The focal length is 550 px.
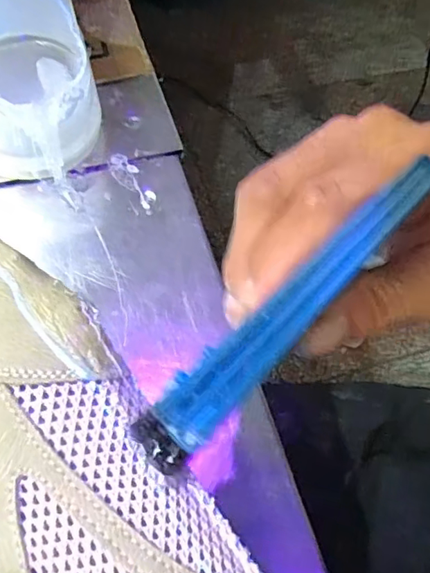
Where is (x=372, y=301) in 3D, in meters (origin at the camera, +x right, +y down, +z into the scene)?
(0.053, 0.005, 0.187)

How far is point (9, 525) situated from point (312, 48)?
153.7 centimetres

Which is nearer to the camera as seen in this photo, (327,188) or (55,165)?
(327,188)

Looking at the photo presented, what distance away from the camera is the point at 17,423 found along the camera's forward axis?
20.1 cm

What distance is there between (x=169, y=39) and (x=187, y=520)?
159.3cm

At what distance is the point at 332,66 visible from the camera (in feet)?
4.941

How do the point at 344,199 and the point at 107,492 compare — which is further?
the point at 107,492

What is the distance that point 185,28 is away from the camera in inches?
61.29

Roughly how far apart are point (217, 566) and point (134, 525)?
0.031 meters

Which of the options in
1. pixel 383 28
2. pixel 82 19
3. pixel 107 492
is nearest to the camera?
pixel 107 492

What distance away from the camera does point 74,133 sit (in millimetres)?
367

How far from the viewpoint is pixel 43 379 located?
20.4cm

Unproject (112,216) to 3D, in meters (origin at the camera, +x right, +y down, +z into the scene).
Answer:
(-0.071, -0.049, 0.382)

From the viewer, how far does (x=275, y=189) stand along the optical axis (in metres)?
0.185

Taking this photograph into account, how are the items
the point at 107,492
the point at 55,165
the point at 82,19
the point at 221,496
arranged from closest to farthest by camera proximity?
the point at 107,492
the point at 221,496
the point at 55,165
the point at 82,19

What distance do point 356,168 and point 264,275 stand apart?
46 mm

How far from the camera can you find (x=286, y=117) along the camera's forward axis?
4.665 ft

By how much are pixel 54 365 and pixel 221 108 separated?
1285mm

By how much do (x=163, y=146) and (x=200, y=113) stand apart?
1.011 m

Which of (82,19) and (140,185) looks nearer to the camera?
(140,185)

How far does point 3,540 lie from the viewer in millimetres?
189

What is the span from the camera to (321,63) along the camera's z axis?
4.903 ft

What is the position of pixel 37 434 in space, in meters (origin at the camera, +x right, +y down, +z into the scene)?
(-0.064, 0.053, 0.199)
